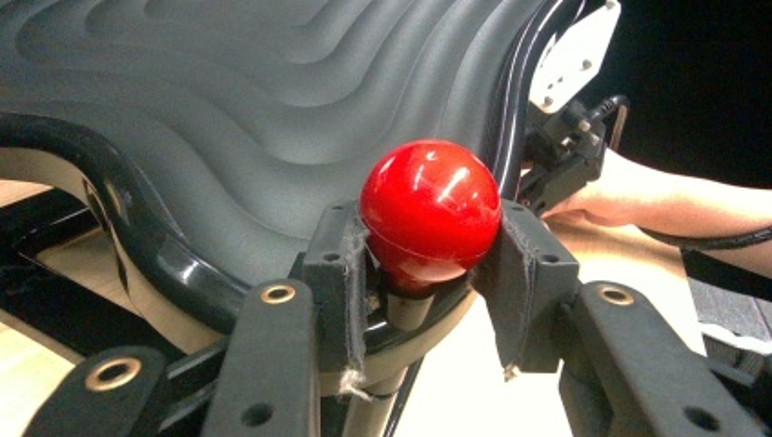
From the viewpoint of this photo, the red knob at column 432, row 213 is 8.4 centimeters away.
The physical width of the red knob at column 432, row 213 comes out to 3.0 centimeters.
